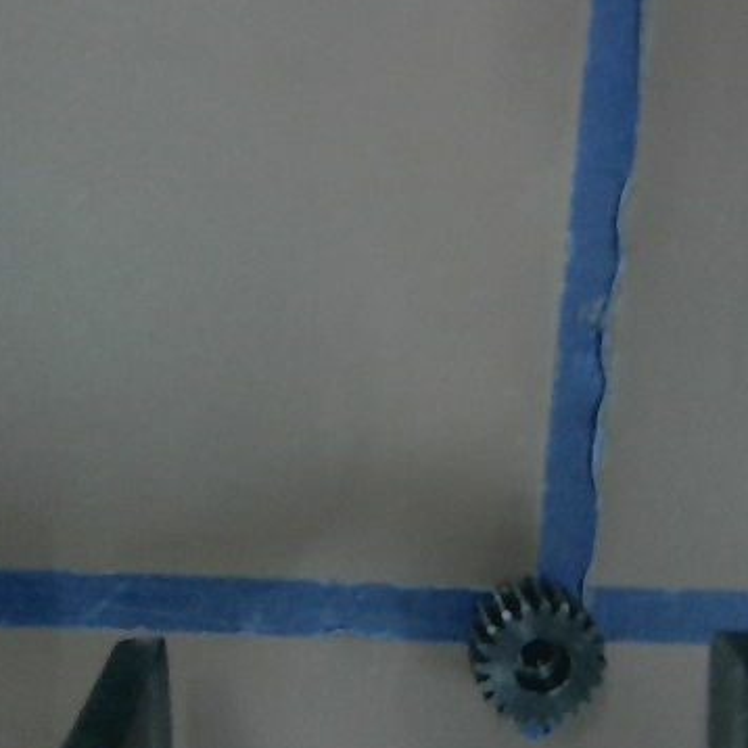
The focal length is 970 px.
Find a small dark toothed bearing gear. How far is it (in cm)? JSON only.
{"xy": [535, 646], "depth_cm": 16.3}
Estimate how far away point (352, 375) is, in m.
0.162
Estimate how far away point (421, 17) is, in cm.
15.6
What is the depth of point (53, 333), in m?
0.158
